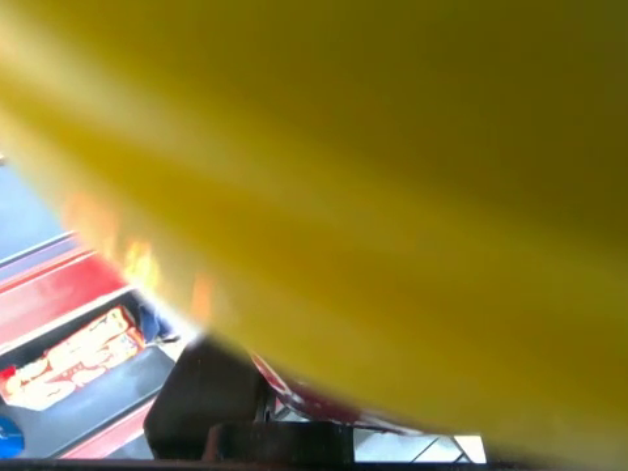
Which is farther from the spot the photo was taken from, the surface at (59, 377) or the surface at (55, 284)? The surface at (59, 377).
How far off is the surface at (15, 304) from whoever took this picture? Approx. 9.4 inches.
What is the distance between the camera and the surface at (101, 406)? Approx. 20.1 inches.
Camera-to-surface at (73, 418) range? Approx. 19.6 inches.
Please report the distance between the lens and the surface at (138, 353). Approx. 21.0 inches.
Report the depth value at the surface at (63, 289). Approx. 9.8 inches.
